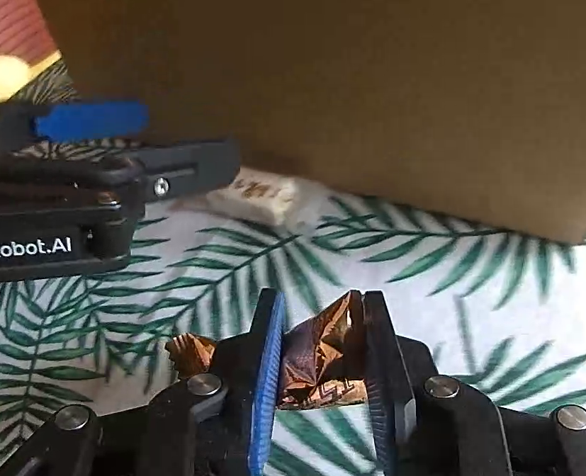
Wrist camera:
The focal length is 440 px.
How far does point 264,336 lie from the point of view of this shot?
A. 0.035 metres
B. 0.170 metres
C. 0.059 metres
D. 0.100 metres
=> D. 0.100 metres
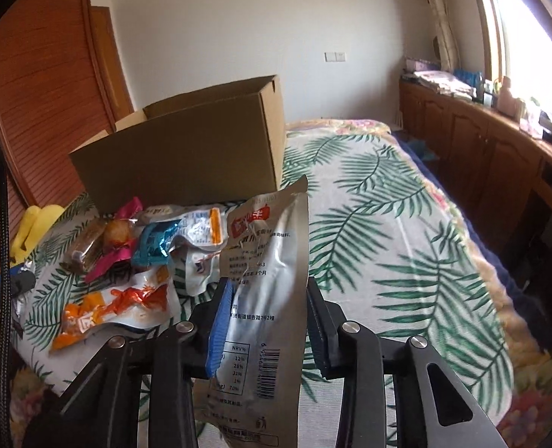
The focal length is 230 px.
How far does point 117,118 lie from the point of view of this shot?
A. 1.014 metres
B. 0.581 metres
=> A. 1.014 metres
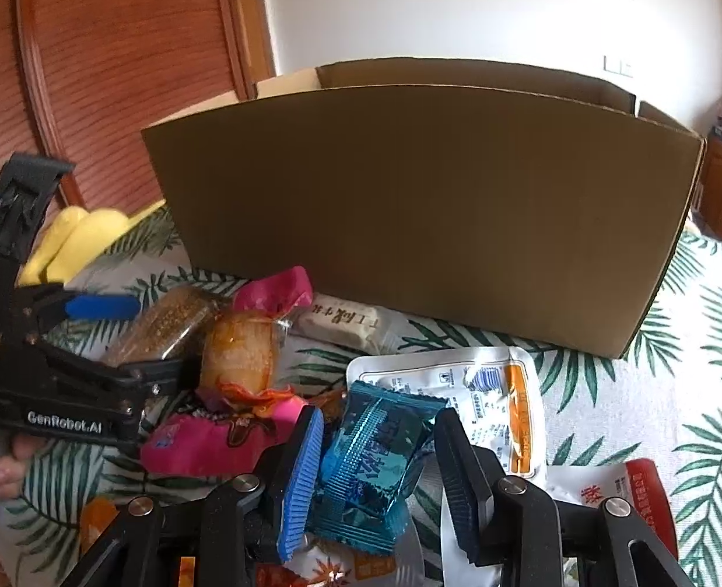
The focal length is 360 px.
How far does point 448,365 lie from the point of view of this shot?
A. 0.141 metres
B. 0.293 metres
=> A. 0.141 metres
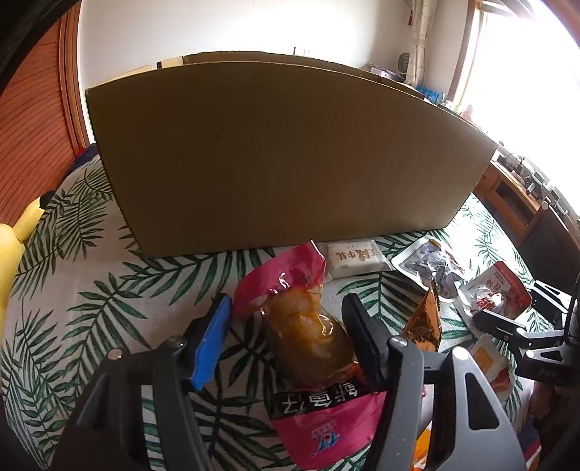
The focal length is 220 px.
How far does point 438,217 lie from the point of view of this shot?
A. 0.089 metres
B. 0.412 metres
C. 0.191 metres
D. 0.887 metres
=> C. 0.191 metres
